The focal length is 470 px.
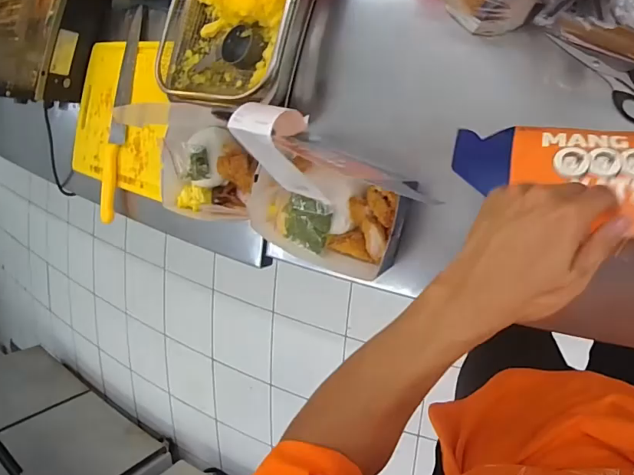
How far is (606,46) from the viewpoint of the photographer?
0.390 m

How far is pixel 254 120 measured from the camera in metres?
0.420

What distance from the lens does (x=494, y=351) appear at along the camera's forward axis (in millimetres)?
780

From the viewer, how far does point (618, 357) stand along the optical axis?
0.670 metres

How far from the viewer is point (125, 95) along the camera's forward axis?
777mm

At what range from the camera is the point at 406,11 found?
559 mm
